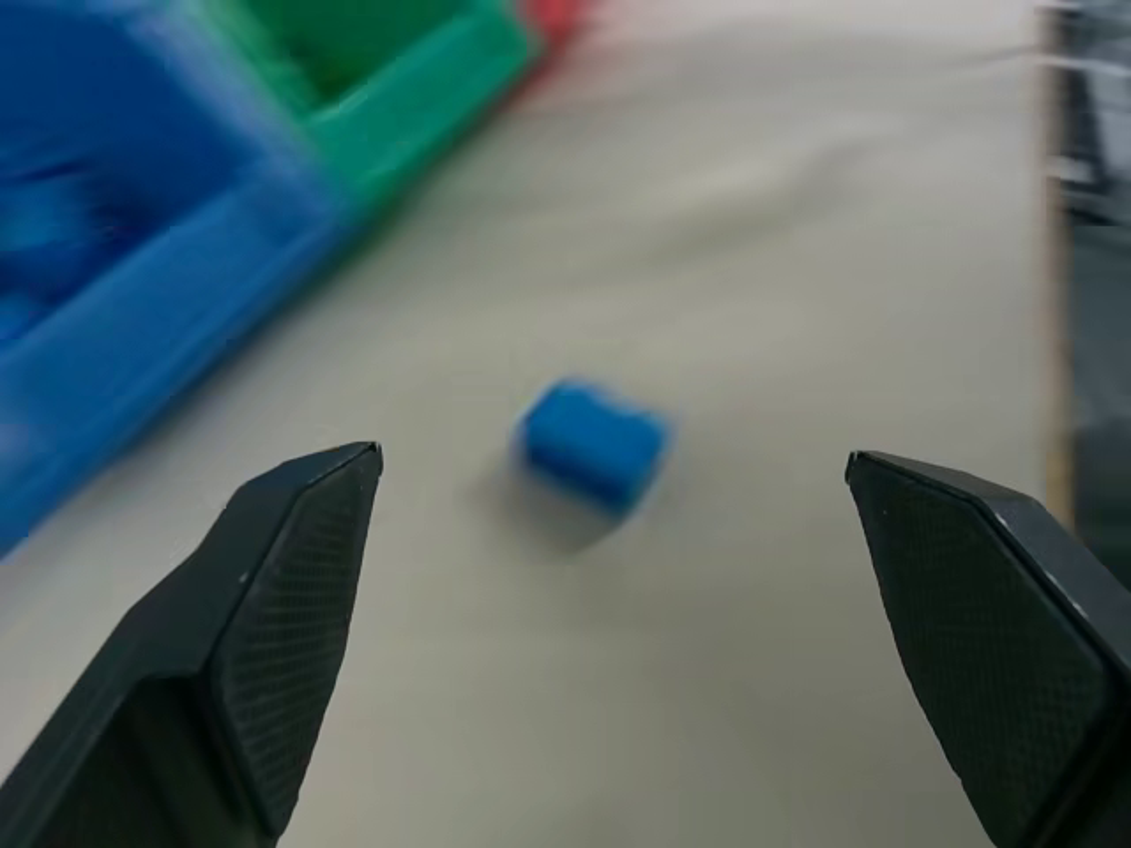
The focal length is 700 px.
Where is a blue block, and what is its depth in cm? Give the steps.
Position in the image: (594, 440)
Endpoints: (528, 409), (653, 476)
Size in the image = sqrt((653 - 528)^2 + (476 - 409)^2) = 142 px
Physical size: about 3.4 cm
Depth = focal length * physical size / size in the image = 700 * 3.4 / 142 = 16.8 cm
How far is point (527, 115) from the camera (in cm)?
28.1
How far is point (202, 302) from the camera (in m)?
0.168
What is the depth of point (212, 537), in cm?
6.7
